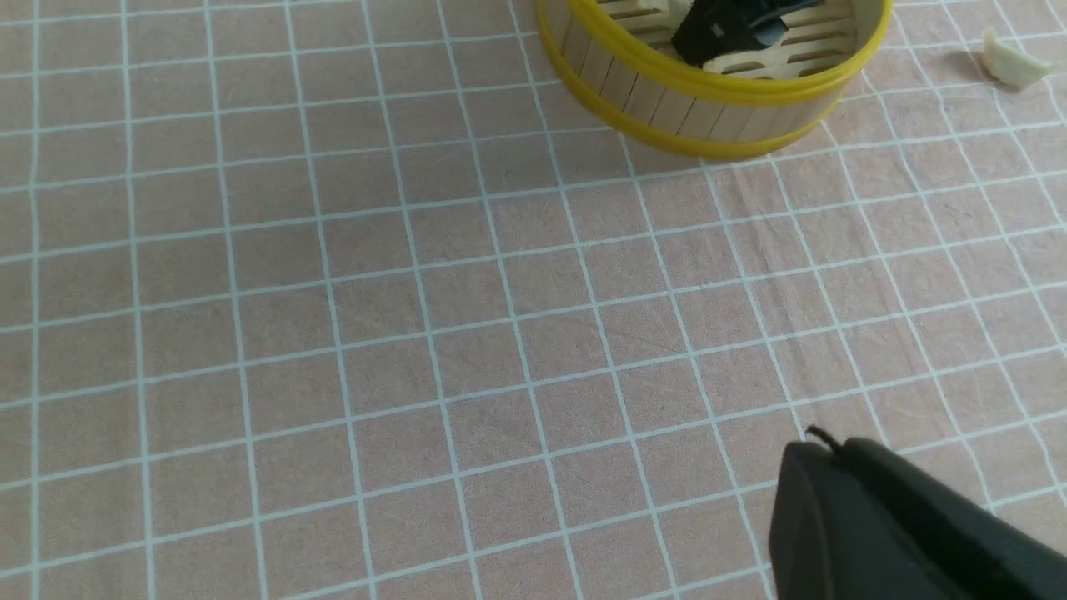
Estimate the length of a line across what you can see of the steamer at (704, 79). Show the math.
Physical span ≈ 17.8 cm
Endpoints: (562, 79), (849, 79)
Apparent span = 849 - 562 = 287 px
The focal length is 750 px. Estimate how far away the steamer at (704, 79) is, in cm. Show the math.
Distance = focal length · physical span / apparent span = 750 · 17.8 / 287 = 46.5 cm
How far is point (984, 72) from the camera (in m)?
0.578
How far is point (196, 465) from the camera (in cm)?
37.9
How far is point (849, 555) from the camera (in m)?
0.082
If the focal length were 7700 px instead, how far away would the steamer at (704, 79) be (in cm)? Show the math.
Distance = focal length · physical span / apparent span = 7700 · 17.8 / 287 = 477.6 cm
